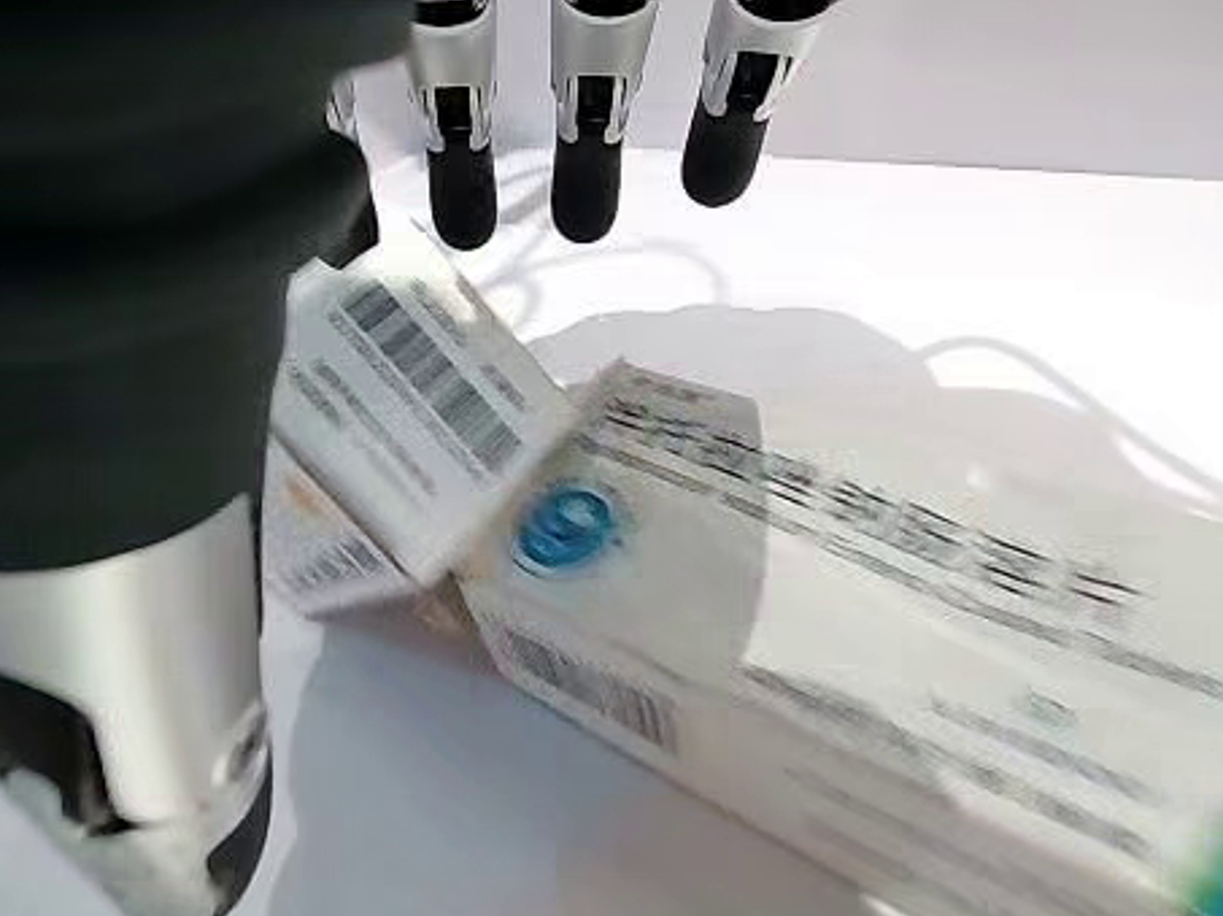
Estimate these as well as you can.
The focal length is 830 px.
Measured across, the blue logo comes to 15 millimetres.
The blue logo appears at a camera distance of 123 millimetres.
